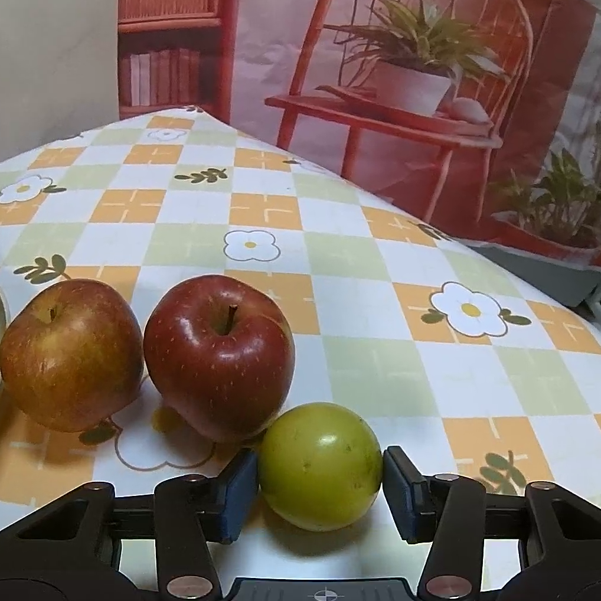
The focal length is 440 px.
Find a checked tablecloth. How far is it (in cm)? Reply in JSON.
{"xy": [370, 308], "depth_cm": 27.0}
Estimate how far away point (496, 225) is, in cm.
90.1
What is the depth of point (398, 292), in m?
0.286
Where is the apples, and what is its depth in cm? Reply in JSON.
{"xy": [219, 355], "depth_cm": 15.6}
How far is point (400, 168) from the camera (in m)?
0.795
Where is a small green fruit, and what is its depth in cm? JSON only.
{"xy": [320, 464], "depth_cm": 12.8}
